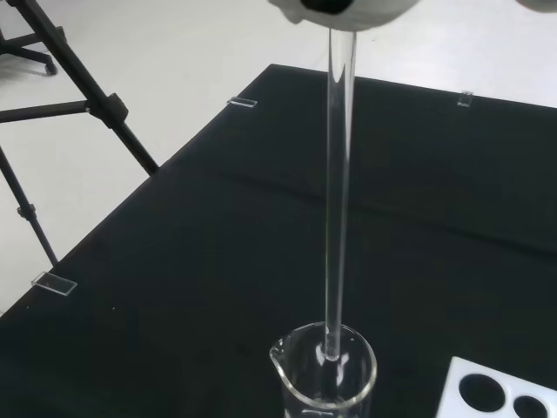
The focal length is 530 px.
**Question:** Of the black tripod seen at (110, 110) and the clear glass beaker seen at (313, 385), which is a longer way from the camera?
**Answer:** the black tripod

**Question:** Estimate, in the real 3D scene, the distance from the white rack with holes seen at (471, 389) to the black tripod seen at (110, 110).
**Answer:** 0.534 m

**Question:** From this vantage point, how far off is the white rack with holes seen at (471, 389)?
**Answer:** 0.365 m

